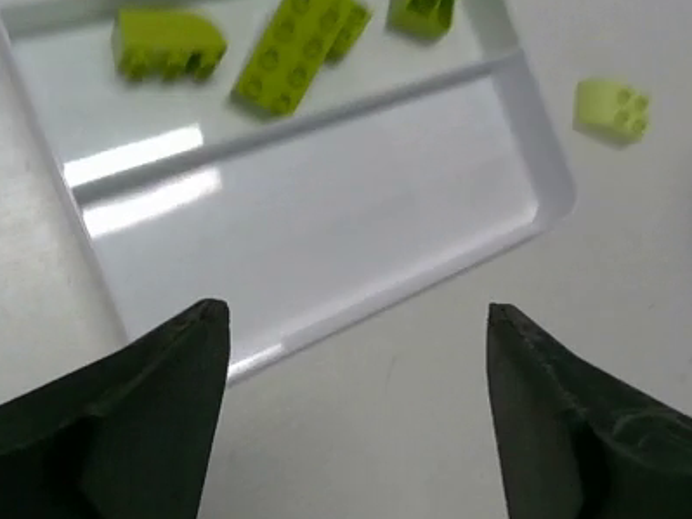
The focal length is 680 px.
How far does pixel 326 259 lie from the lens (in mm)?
365

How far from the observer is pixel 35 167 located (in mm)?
314

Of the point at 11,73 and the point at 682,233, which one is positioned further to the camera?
the point at 682,233

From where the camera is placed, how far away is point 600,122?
43.9 cm

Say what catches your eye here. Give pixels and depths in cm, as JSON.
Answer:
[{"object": "white tray", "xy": [340, 191], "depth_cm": 37.2}]

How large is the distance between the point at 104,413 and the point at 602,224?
0.42 meters

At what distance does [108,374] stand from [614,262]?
1.349 feet

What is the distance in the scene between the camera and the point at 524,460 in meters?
0.11

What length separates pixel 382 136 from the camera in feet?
1.26

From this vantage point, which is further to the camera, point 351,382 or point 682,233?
point 682,233

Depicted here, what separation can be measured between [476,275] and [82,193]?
0.22 m

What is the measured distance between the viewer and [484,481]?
392 millimetres

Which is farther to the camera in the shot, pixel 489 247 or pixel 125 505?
pixel 489 247

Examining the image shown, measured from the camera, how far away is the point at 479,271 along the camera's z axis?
0.41 meters

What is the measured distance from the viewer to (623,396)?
9.0 cm

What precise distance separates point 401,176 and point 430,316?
3.23 inches

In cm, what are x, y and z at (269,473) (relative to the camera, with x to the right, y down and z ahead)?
(-3.8, 10.6, 34.3)

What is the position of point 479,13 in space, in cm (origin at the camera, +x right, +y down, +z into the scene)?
(8.2, -15.1, 41.0)
